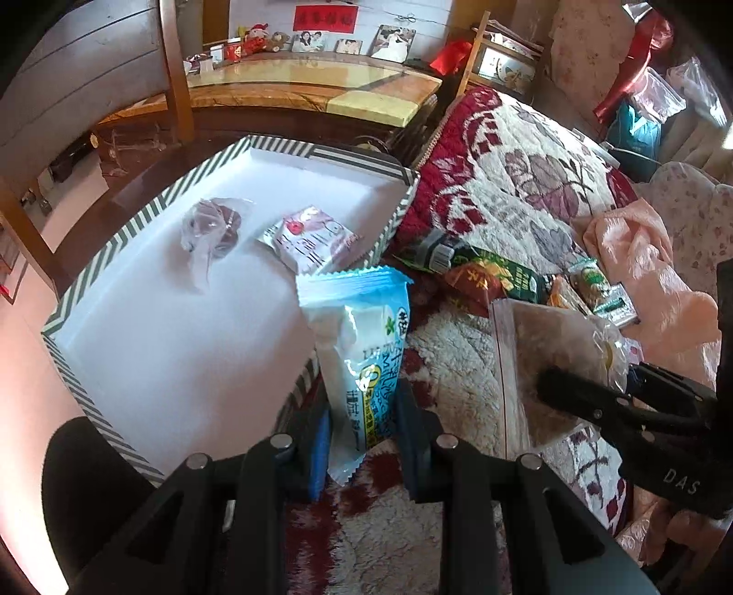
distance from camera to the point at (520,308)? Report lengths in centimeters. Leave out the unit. 14.1
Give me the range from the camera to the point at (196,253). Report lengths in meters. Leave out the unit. 0.176
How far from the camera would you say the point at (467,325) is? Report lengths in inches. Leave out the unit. 8.7
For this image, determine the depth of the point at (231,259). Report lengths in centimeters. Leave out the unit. 21.3
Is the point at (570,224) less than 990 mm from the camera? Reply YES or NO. YES.
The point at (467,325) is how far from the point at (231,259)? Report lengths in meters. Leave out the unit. 0.203
